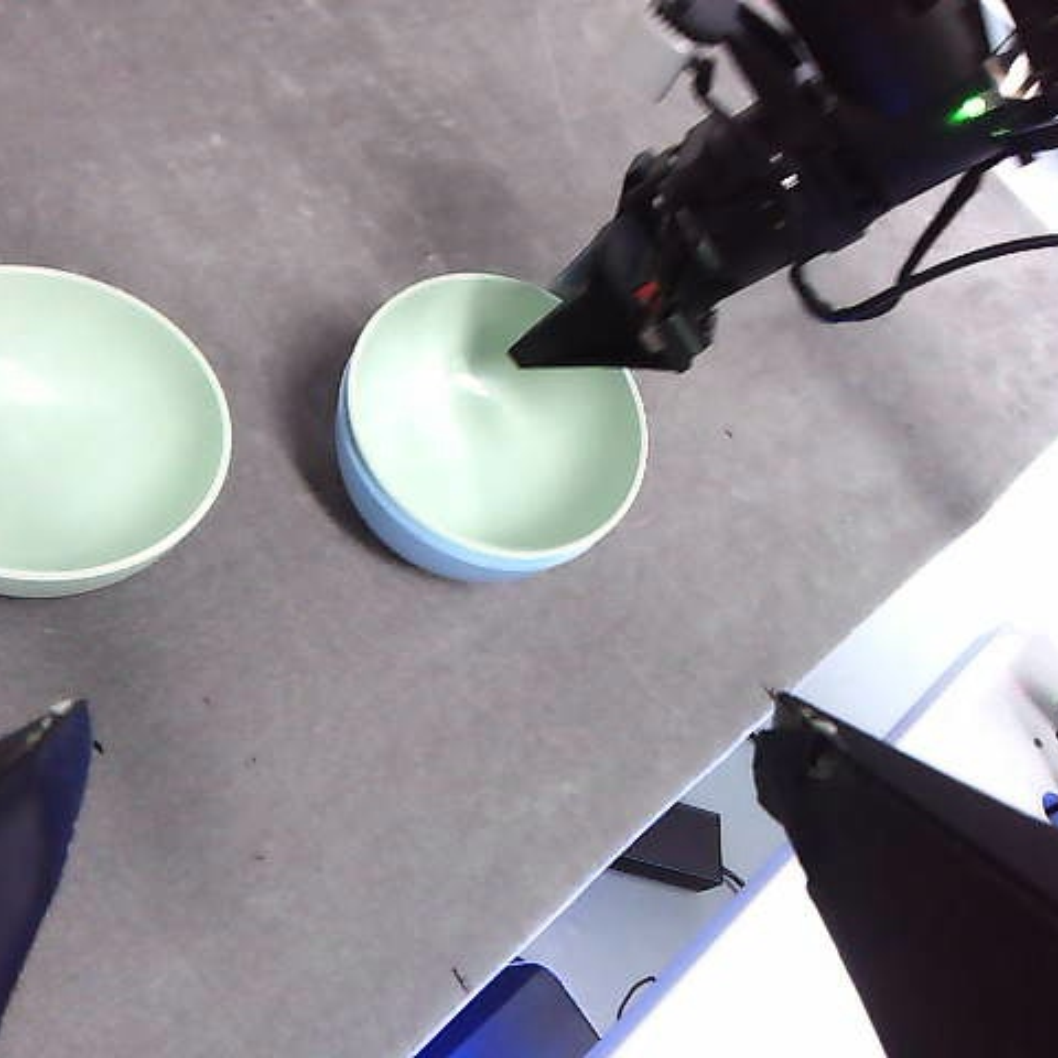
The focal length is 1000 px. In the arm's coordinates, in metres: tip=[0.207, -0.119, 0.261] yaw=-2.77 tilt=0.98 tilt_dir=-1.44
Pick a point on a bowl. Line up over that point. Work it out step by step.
Bowl: at (29, 430)
Going straight down, the gripper lands at: (178, 1009)
Offset right in the picture: about -0.089 m
Offset up in the picture: about 0.210 m
Picture right, in the arm's axes = (cos(yaw), sin(yaw)) = (cos(-2.77), sin(-2.77)) = (-0.932, -0.363)
Picture up, in the arm's axes = (-sin(yaw), cos(yaw)) = (0.363, -0.932)
Move = offset right * picture right + offset up * picture up = -0.089 * (-0.932, -0.363) + 0.210 * (0.363, -0.932) = (0.159, -0.163) m
New position = tip + move = (0.207, -0.119) + (0.159, -0.163) = (0.366, -0.282) m
Length of the move = sqrt(0.159^2 + (-0.163)^2) = 0.228 m
Lined up before the move (within 0.02 m)? 0.228 >= 0.02, so no
